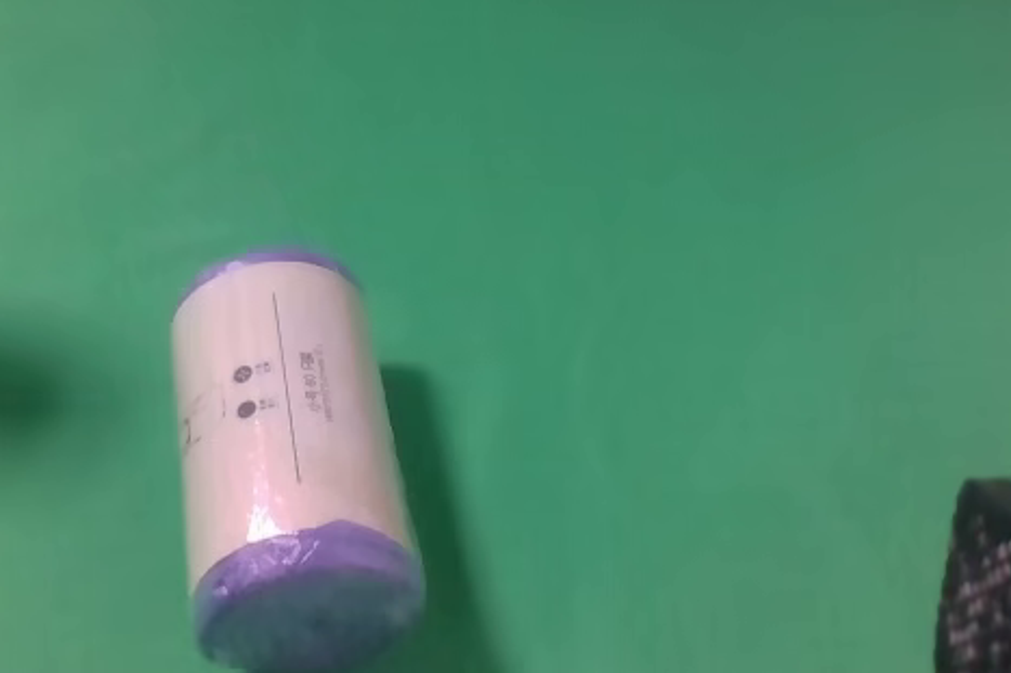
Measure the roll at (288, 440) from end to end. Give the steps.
Real size ≈ 12.4 cm
Edge pixels: (265, 251), (318, 672)
Size in the image = sqrt((318 - 265)^2 + (672 - 251)^2) = 424 px
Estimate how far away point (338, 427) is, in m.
0.365
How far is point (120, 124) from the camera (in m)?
0.544
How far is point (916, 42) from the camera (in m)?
0.604
